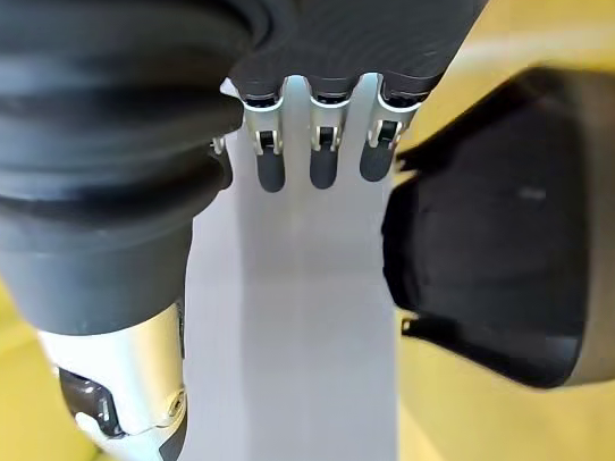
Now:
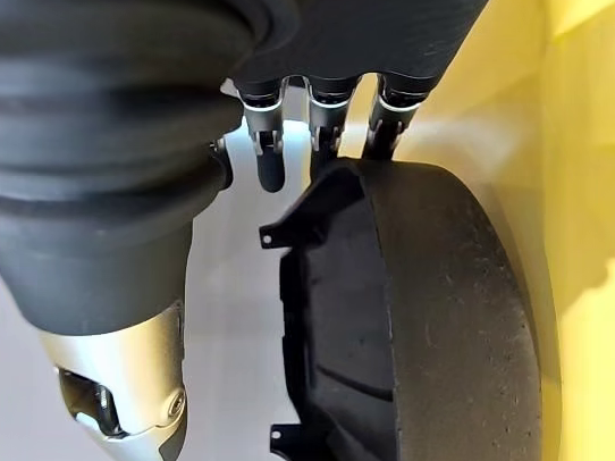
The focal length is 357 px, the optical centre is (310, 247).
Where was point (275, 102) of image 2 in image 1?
on the gripper
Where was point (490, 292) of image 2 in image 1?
out of view
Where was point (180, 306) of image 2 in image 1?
on the gripper
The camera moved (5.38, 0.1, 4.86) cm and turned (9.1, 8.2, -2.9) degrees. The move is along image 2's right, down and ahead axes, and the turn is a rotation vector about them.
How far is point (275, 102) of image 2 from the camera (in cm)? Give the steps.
Same point in image 1: it moves with the camera, so can't triangulate
Depth by eye ≈ 13.3 cm
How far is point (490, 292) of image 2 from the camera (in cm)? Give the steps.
Same point in image 1: out of view, so can't triangulate
Depth by eye ≈ 11.4 cm
